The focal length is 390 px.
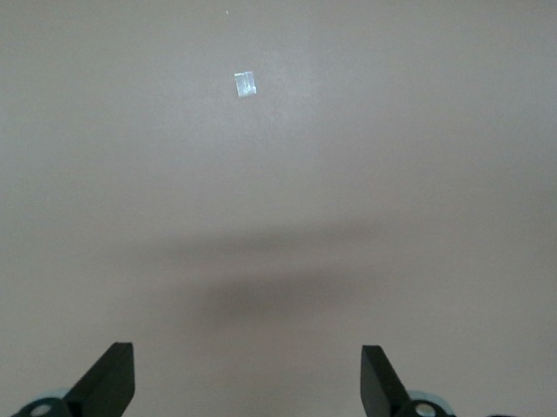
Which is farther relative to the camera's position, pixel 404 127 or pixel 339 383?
pixel 339 383

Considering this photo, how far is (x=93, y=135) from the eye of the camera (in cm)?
50.1

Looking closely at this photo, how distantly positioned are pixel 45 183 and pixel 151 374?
0.31m

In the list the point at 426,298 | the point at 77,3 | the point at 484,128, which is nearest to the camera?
the point at 77,3

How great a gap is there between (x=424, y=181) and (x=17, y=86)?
1.808ft

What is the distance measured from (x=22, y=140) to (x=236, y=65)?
11.78 inches

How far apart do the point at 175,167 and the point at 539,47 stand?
0.50 metres

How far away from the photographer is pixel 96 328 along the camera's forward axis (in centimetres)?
54.6

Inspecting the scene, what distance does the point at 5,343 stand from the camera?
0.55 metres

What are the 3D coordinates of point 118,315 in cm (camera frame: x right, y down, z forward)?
(-22.8, 15.3, 54.4)

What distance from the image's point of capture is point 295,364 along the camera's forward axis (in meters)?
0.57

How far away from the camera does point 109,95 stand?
1.617 feet

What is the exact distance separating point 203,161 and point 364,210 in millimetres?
228

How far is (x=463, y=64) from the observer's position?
502 millimetres

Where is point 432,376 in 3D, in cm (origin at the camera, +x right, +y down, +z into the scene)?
(23.1, 25.2, 57.7)

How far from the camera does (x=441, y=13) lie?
0.49 meters

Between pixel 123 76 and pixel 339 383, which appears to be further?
pixel 339 383

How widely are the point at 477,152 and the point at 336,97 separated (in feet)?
0.68

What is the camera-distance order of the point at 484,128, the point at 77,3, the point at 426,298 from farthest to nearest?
1. the point at 426,298
2. the point at 484,128
3. the point at 77,3

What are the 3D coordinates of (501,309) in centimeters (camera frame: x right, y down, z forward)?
(32.7, 14.7, 56.6)

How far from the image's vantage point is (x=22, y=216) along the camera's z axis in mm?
517

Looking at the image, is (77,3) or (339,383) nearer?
(77,3)

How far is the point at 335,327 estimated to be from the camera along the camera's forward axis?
1.837ft
